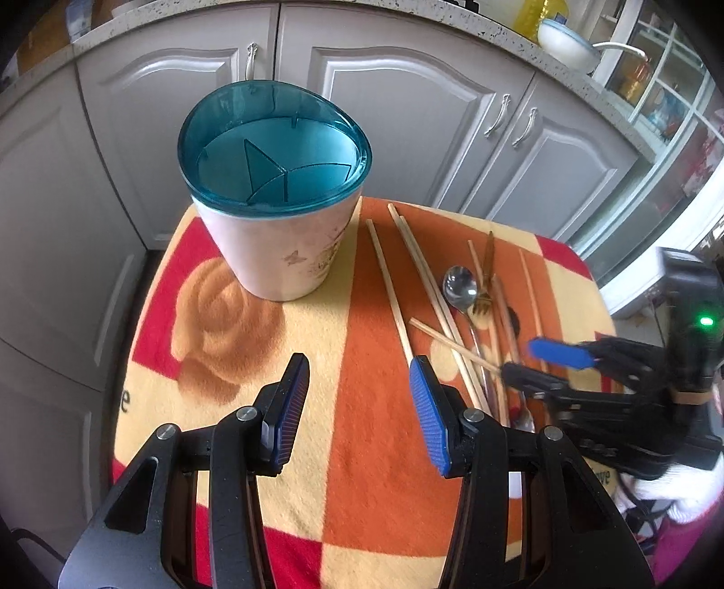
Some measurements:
Less than 10 centimeters from the camera: is that where the utensil holder at pixel (x=276, y=190) is?
Answer:
No
please estimate depth for the worktop at pixel (x=362, y=475)
Give it in cm.
Answer:
17.2
distance the utensil holder at pixel (x=276, y=190) and the spot at (x=357, y=508)
Give it in cm.
Answer:
22.8
Give the depth of the spot at (x=365, y=457) relative to the camera. Give it in cm.
Answer:
17.9
